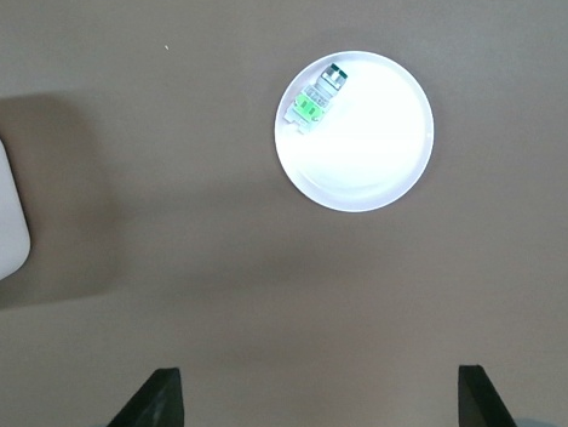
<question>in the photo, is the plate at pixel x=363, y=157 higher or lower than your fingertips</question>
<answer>Higher</answer>
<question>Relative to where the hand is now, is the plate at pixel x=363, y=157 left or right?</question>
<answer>Right</answer>
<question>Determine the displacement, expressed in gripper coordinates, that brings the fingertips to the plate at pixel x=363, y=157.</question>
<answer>Right 0.029 m, up 0.070 m, forward 0.409 m</answer>
